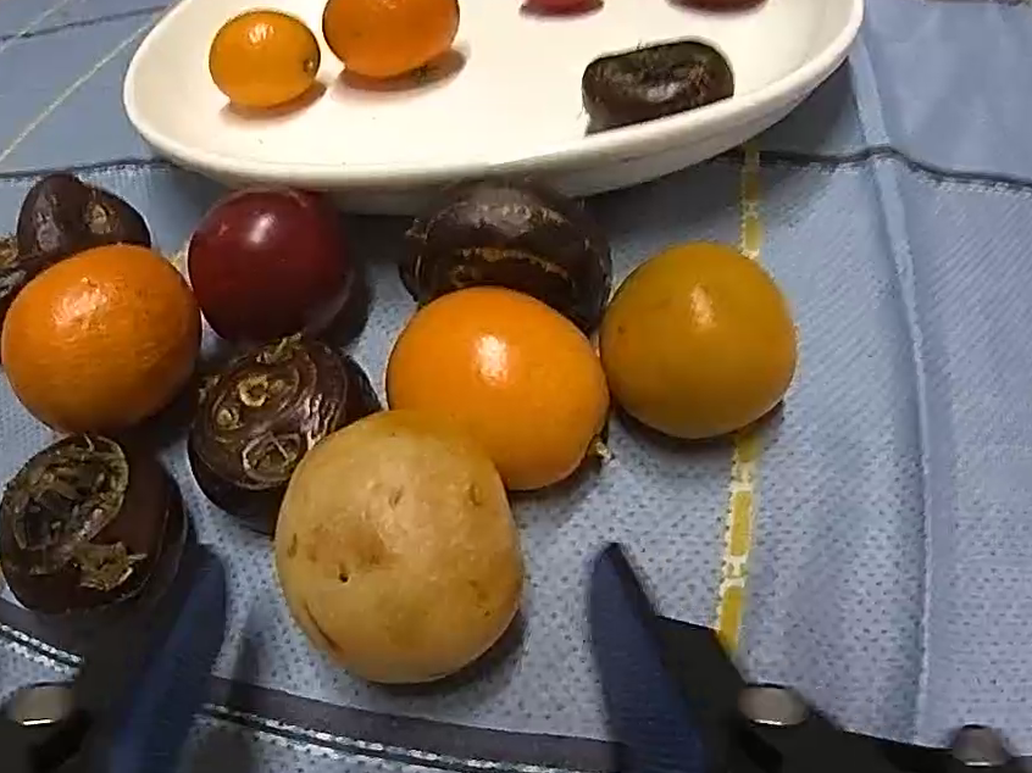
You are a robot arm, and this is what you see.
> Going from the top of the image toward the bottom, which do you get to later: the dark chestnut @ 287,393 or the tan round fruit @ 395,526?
the tan round fruit
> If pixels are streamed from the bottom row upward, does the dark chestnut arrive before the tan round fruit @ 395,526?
no
